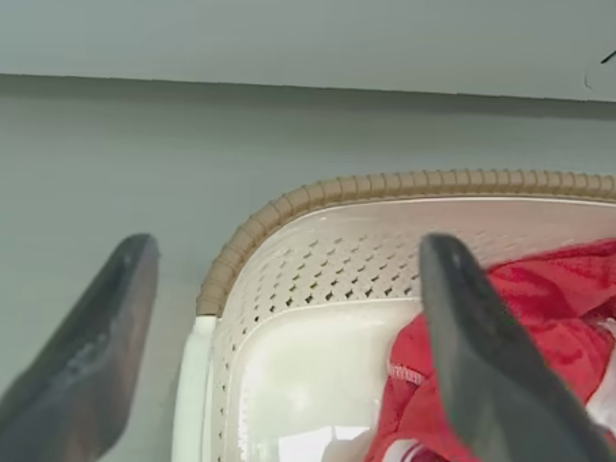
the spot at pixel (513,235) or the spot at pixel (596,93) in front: the spot at pixel (513,235)
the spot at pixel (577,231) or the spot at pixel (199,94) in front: the spot at pixel (577,231)
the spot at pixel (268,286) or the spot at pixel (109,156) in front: the spot at pixel (268,286)
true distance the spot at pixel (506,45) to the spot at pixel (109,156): 229 millimetres
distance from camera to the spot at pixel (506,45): 350 millimetres
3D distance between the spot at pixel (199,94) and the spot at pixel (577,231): 227 millimetres
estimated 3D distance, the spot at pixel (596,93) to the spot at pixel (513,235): 141 millimetres
